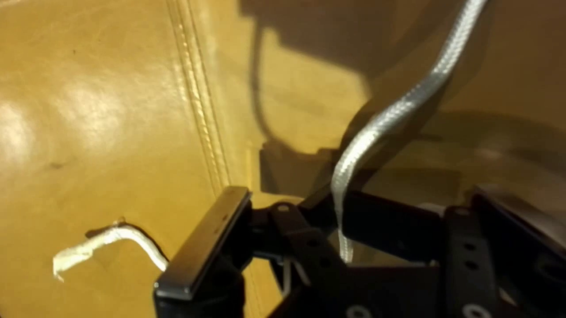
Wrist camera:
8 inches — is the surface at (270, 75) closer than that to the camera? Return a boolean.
True
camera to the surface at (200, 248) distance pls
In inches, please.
4.0 inches.
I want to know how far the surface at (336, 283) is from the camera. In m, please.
0.080 metres.
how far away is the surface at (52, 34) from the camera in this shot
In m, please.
0.189 metres.
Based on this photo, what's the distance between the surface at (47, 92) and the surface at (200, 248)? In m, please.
0.169 metres.
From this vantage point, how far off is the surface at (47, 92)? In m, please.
0.199 metres.
